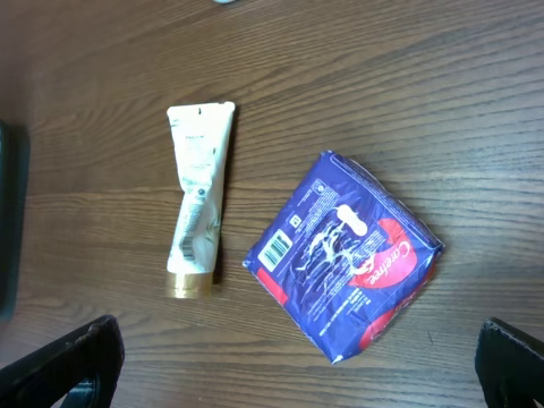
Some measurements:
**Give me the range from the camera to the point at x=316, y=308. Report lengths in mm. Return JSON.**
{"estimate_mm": 286}

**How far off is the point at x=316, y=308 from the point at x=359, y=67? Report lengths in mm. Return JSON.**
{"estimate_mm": 223}

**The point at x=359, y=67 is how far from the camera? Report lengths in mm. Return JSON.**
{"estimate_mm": 341}

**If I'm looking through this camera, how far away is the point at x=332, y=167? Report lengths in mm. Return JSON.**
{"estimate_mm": 294}

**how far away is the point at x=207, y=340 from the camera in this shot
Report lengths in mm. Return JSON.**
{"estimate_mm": 423}

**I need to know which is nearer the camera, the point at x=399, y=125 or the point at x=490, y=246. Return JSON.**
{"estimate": "point at x=490, y=246"}

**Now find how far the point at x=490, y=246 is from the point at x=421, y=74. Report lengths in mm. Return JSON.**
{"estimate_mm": 156}

